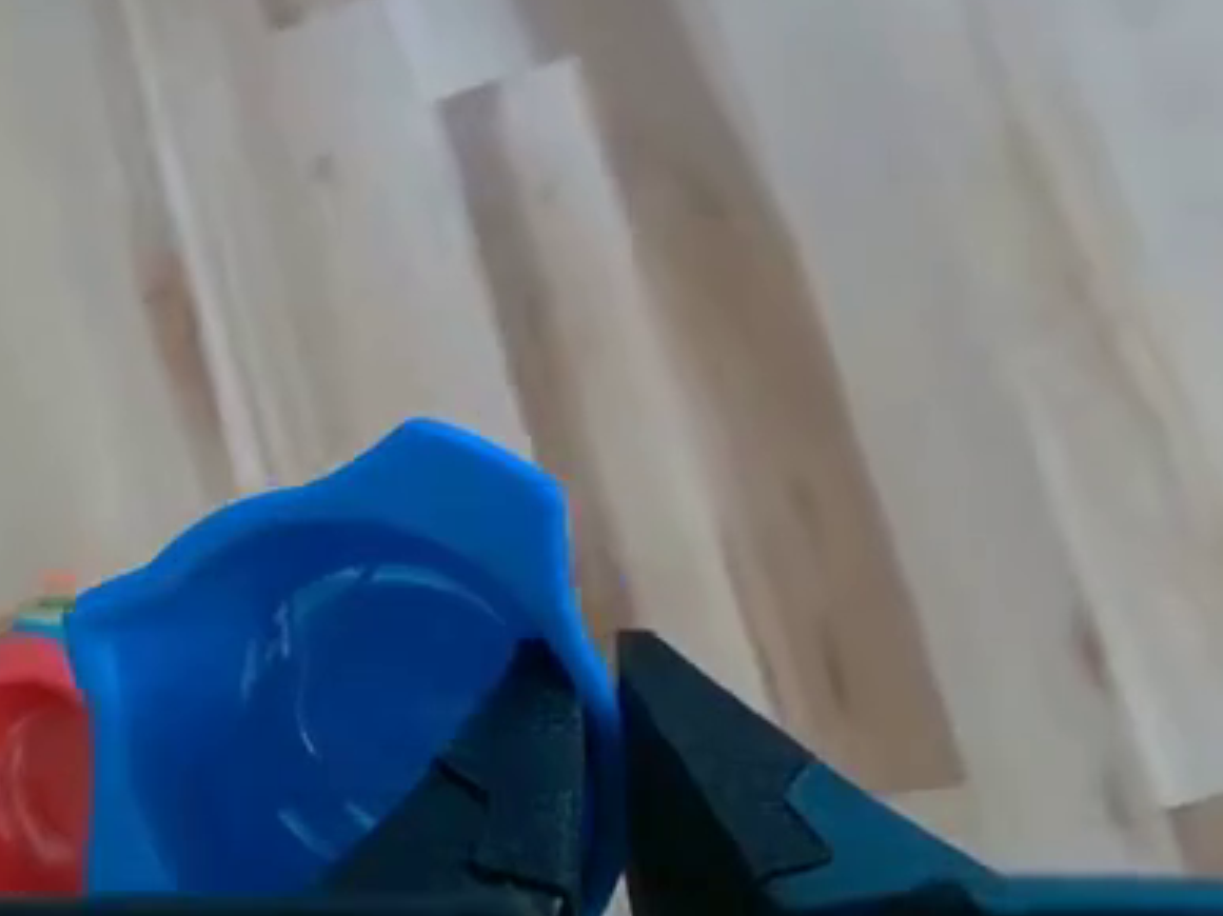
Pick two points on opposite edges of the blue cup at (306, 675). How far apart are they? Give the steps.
True size ≈ 5.3 cm
Opposite edges: (77, 675), (605, 675)
Size in pixels = 605 - 77 = 528 px
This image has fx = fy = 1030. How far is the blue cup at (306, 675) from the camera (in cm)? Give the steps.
Distance = focal length · true size / size in pixels = 1030 · 5.3 / 528 = 10.3 cm
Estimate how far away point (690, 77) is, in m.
0.300
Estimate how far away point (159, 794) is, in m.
0.103
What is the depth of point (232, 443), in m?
0.311
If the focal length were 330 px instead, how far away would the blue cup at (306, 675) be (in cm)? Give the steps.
Distance = focal length · true size / size in pixels = 330 · 5.3 / 528 = 3.3 cm
